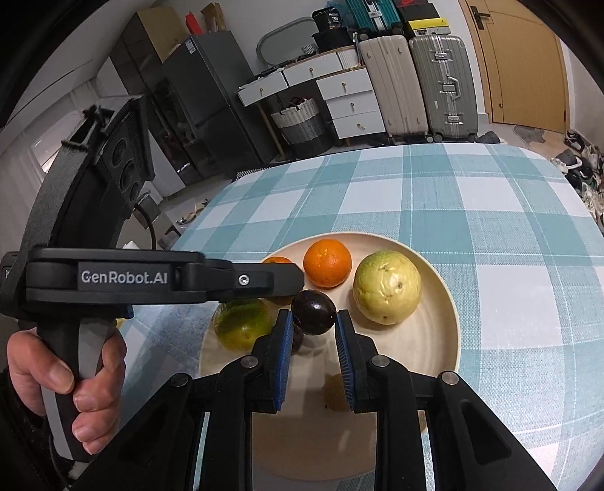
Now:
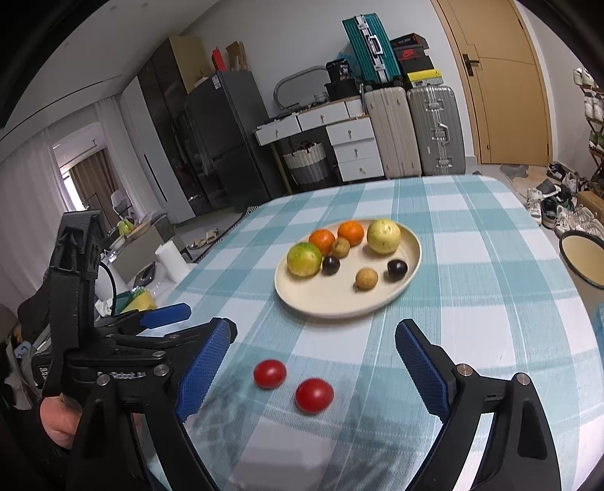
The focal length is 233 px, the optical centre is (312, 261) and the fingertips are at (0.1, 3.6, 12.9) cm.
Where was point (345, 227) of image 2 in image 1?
[314, 257]
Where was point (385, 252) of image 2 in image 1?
[389, 325]
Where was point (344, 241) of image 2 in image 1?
[312, 283]
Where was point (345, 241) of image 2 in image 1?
[314, 283]
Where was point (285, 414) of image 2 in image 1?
out of view
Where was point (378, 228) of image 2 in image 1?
[376, 285]
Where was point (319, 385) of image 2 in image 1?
out of view
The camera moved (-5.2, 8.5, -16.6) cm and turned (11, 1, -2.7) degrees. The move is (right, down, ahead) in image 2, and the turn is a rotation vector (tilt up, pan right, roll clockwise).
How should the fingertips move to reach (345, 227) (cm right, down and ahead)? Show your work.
Same point in image 1: (314, 257)
Lens distortion: small
Corrected for the turn = (314, 257) rotated by (-11, -1, 2.7) degrees = (309, 302)
Disparity in y = 302 - 227 = 75 px
Pixels from centre = 302 - 261 = 41 px
Depth = (focal length × move down - pixels from centre × move ahead) / disparity = (233 × 8.5 - 41 × (-16.6)) / 75 = (1980.5 - (-680.6)) / 75 = 2661.1 / 75 = 35.5 cm
Right of the camera = (x - centre x) × depth / focal length = (345 - 312) × 35.5 / 233 = 5.0 cm
Down from the camera = (y - centre y) × depth / focal length = (227 - 261) × 35.5 / 233 = -5.2 cm
Offset = (right, down, depth) - fingertips = (5.0, -5.2, 35.5) - (0.1, 3.6, 12.9) = (4.9, -8.8, 22.6) cm
If I closed now, would that point be between the fingertips? no
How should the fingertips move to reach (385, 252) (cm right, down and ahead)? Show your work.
Same point in image 1: (389, 325)
Lens distortion: small
Corrected for the turn = (389, 325) rotated by (-11, -1, 2.7) degrees = (386, 380)
Disparity in y = 380 - 252 = 128 px
Pixels from centre = 380 - 261 = 119 px
Depth = (focal length × move down - pixels from centre × move ahead) / disparity = (233 × 8.5 - 119 × (-16.6)) / 128 = (1980.5 - (-1975.4)) / 128 = 3955.9 / 128 = 30.9 cm
Right of the camera ≈ 10.0 cm
Down from the camera ≈ -1.3 cm
Offset = (right, down, depth) - fingertips = (10.0, -1.3, 30.9) - (0.1, 3.6, 12.9) = (9.9, -4.9, 18.0) cm
If I closed now, would that point be between the fingertips? no
